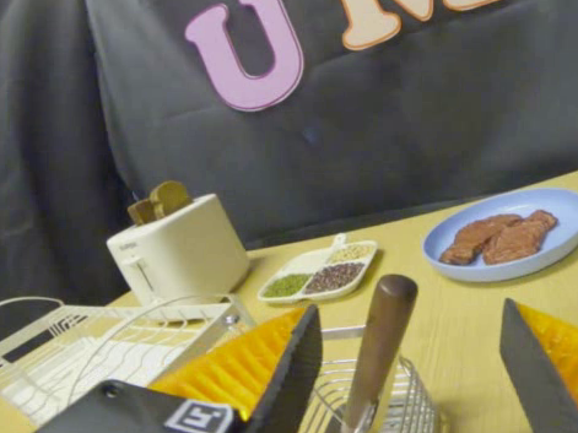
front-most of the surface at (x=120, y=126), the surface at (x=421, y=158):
The surface at (x=421, y=158).
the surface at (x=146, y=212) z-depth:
0.626 m.
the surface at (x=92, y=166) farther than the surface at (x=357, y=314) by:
0.604 m.
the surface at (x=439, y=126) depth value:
0.676 m.
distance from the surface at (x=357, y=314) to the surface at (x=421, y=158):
0.435 m.
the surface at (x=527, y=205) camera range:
0.438 m.
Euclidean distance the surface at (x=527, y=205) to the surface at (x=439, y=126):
0.298 m.
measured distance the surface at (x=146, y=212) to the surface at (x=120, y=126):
0.552 m.
